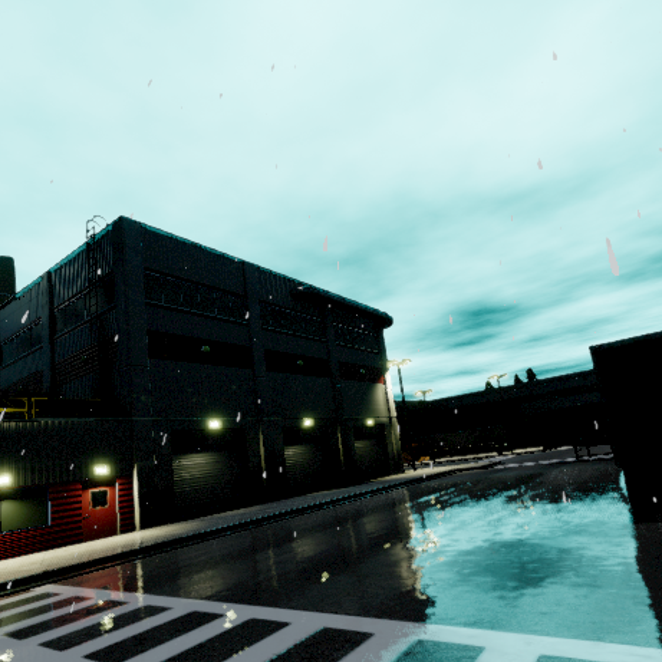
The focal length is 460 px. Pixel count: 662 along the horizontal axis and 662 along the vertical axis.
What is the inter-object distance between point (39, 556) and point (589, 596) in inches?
665

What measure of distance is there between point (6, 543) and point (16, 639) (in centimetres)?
1093

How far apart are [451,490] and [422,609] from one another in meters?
16.8

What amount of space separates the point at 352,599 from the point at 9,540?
1507 cm

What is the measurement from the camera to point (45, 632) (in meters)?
7.25

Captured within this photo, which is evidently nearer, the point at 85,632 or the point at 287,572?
the point at 85,632

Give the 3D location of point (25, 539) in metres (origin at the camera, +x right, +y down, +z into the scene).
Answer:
(-11.12, 7.64, 16.10)

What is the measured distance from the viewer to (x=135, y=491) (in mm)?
19723

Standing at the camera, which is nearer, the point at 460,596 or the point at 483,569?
the point at 460,596

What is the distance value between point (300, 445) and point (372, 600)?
23697 millimetres

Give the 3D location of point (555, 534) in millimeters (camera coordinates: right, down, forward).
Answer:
(4865, 4460, 9488)

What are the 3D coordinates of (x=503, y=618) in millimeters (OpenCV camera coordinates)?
(2161, 3614, 5372)

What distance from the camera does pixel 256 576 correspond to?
30.3 feet

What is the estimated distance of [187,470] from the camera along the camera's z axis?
2264 centimetres

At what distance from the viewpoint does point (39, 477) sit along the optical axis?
56.1 feet

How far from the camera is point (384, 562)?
9.05 meters

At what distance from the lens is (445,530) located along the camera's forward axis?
457 inches

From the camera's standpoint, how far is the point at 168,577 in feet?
33.6

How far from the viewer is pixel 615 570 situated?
6616 mm

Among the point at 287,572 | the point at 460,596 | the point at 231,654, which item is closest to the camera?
the point at 231,654

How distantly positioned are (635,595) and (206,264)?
25405mm

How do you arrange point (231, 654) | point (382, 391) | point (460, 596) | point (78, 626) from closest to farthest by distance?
point (231, 654)
point (460, 596)
point (78, 626)
point (382, 391)
